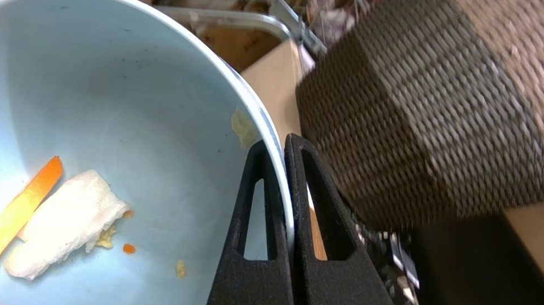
**Question:** Checking: how far is the spot at pixel (128, 11) from my camera right now? [meters]
**Answer:** Around 0.092 metres

**Question:** Checking: how far is the spot at pixel (211, 120) from my camera right now? [meters]
**Answer:** Around 0.136 metres

**Question:** Checking: how far is the spot at pixel (66, 142) from my camera right now? [meters]
**Answer:** Around 0.142 metres

**Question:** Checking: how far is the spot at pixel (26, 25) from my camera right now? [meters]
**Answer:** Around 0.097 metres

**Question:** Checking: how far is the spot at pixel (541, 239) from my camera right now? [meters]
**Answer:** Around 0.692 metres

**Question:** Checking: how far is the spot at pixel (347, 168) from my camera right now? [meters]
**Answer:** Around 0.531 metres

**Question:** Tell me how far into the scene the spot at pixel (22, 50) sits, measured from the camera. [meters]
**Answer:** Around 0.107 metres

**Question:** Measure how far the spot at pixel (541, 239) and the spot at pixel (66, 142) are from each other. [meters]
**Answer:** Around 0.825 metres

